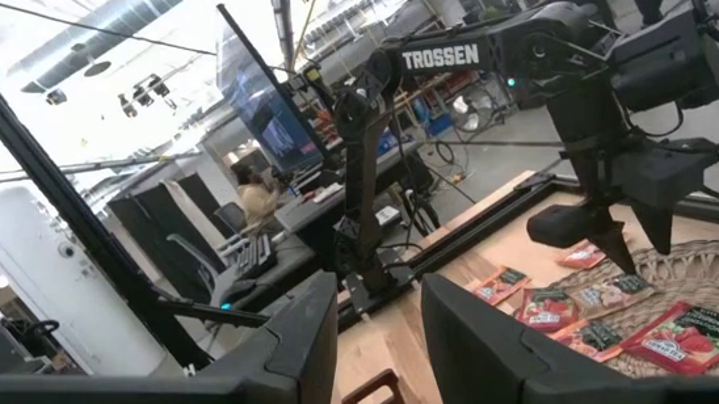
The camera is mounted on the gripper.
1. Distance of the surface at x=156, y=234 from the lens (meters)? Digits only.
3.33
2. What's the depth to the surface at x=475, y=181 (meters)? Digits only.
3.64
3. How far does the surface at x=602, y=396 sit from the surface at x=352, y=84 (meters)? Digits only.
0.54
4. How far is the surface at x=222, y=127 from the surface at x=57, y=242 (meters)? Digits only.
1.84
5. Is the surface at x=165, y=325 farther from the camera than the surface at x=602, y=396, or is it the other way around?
surface at x=165, y=325
